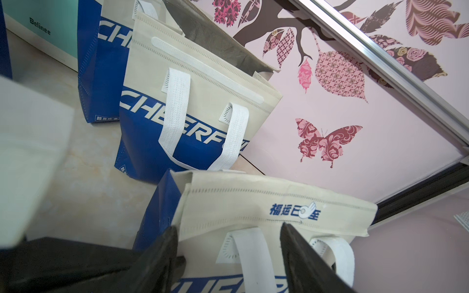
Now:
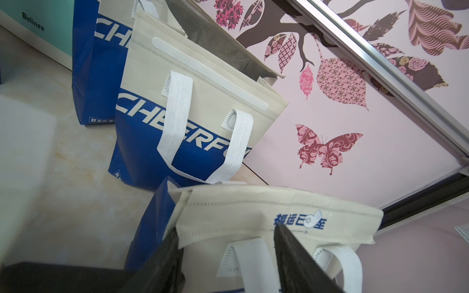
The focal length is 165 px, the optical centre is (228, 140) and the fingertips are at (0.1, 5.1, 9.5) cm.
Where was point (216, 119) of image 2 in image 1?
[213, 113]
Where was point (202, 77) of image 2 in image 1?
[199, 73]
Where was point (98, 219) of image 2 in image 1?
[106, 211]
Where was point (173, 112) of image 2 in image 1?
[173, 107]
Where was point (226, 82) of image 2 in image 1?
[222, 78]
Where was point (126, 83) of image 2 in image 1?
[128, 81]
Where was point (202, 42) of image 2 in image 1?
[199, 40]
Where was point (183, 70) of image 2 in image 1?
[181, 67]
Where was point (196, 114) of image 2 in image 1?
[195, 108]
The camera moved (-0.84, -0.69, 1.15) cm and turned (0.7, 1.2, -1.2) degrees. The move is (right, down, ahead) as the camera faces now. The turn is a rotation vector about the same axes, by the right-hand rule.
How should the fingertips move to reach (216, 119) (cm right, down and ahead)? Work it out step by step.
Same point in image 1: (213, 113)
Lens distortion: small
Without the rotation = (213, 113) rotated by (-0.7, -1.2, 1.2) degrees = (210, 115)
Shift in x = 210 − 216 = -6 px, too small to triangulate
Depth ≈ 23.2 cm
Right of the camera = (x − centre x) × depth ÷ focal length = (216 − 228) × 23.2 ÷ 165 = -1.7 cm
Down from the camera = (y − centre y) × depth ÷ focal length = (119 − 140) × 23.2 ÷ 165 = -3.0 cm
Offset = (right, down, depth) − fingertips = (-1.7, -3.0, 23.2) − (0.1, 5.1, 9.5) = (-1.8, -8.1, 13.7) cm
Is that point where the fingertips would close? no
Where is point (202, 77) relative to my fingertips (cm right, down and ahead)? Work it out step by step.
Same point in image 1: (199, 73)
Lens distortion: small
Without the rotation = (199, 73) rotated by (-0.7, -1.2, 1.2) degrees = (197, 74)
Shift in x = 197 − 202 = -5 px, too small to triangulate
Depth ≈ 20.8 cm
Right of the camera ≈ -3.3 cm
Down from the camera ≈ -7.5 cm
Offset = (right, down, depth) − fingertips = (-3.3, -7.5, 20.8) − (0.1, 5.1, 9.5) = (-3.4, -12.6, 11.3) cm
Is that point where the fingertips would close? no
